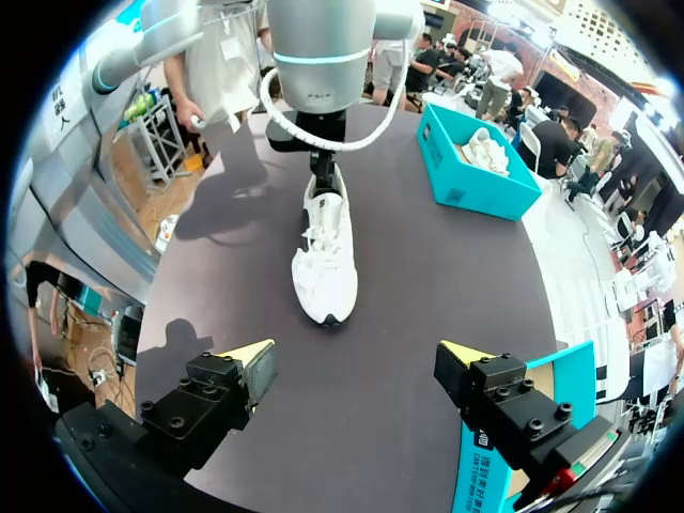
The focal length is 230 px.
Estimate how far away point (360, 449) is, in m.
0.269
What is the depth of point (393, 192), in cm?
53.3
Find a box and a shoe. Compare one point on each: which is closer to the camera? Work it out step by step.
Box: pixel (464, 186), depth: about 47.5 cm
Shoe: pixel (324, 271), depth: about 33.3 cm
Comparison: 33.3 < 47.5
Closer: shoe
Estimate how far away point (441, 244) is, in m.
0.477
